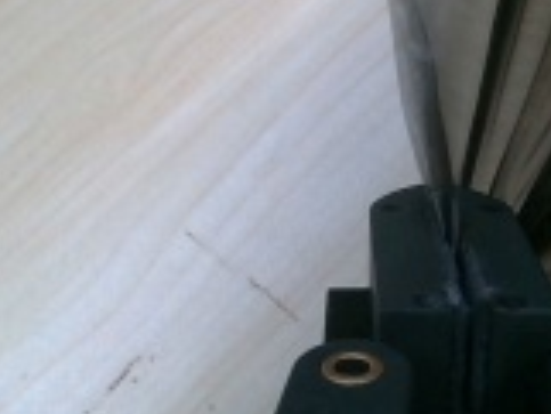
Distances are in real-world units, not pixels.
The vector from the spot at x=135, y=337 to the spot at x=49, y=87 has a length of 9.6 centimeters.
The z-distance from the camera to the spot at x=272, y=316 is 22.0 centimeters.
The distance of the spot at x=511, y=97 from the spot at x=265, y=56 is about 15.4 centimeters.
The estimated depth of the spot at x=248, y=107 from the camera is 24.9 centimeters.
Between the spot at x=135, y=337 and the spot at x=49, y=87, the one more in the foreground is the spot at x=135, y=337.
